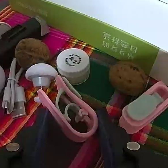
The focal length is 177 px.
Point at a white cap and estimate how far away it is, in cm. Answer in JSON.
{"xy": [73, 62], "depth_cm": 14.2}
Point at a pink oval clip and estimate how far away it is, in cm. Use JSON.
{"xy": [71, 111], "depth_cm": 11.7}
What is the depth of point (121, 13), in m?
0.21
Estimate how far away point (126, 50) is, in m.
0.15
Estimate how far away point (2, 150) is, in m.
0.07
